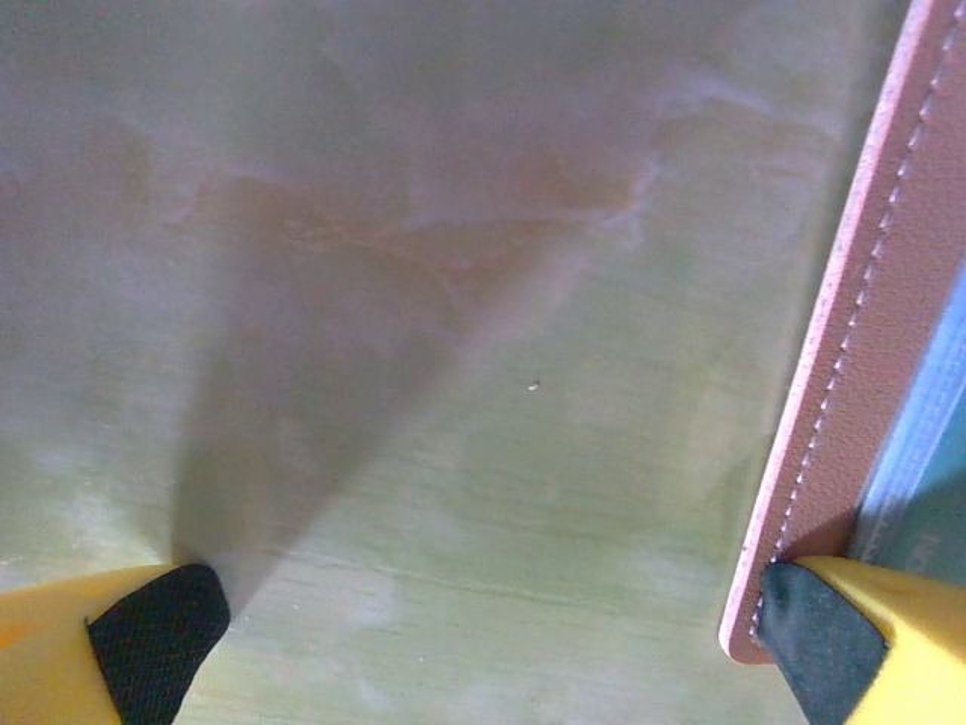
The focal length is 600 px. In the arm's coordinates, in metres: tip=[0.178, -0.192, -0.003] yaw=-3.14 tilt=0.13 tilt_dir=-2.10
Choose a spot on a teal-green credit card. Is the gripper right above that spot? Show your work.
Teal-green credit card: pixel (910, 524)
Where the gripper would land: (489, 547)
Error right in the picture ≈ 0.059 m
Error up in the picture ≈ 0.011 m
Picture right, in the arm's axes = (cos(yaw), sin(yaw)) = (cos(-3.14), sin(-3.14)) = (-1.000, -0.002)
Picture up, in the arm's axes = (-sin(yaw), cos(yaw)) = (0.002, -1.000)
Move = error right * picture right + error up * picture up = 0.059 * (-1.000, -0.002) + 0.011 * (0.002, -1.000) = (-0.059, -0.011) m
Goal = tip + move = (0.178, -0.192) + (-0.059, -0.011) = (0.119, -0.203) m
Distance to move = sqrt((-0.059)^2 + (-0.011)^2) = 0.060 m
Lined up (within 0.02 m)? 0.060 >= 0.02, so no
